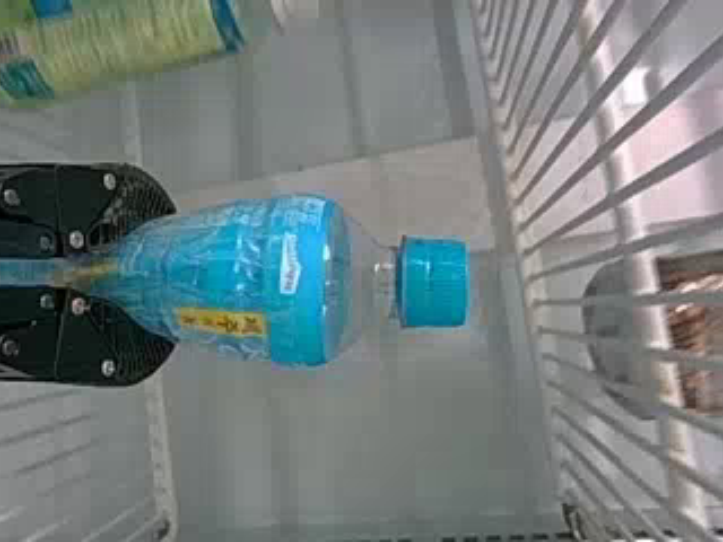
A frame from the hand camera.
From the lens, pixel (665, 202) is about 13.3 inches away.
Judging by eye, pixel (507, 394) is 13.9 inches from the camera.
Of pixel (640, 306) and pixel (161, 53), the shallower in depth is pixel (640, 306).
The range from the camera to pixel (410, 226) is 14.2 inches.
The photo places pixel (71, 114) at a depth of 15.6 inches.
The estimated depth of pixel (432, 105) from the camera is 15.1 inches.
